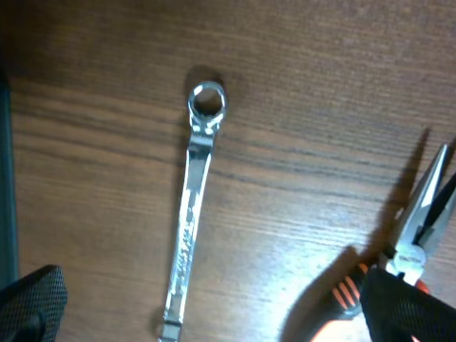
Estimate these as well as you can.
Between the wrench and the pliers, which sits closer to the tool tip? wrench
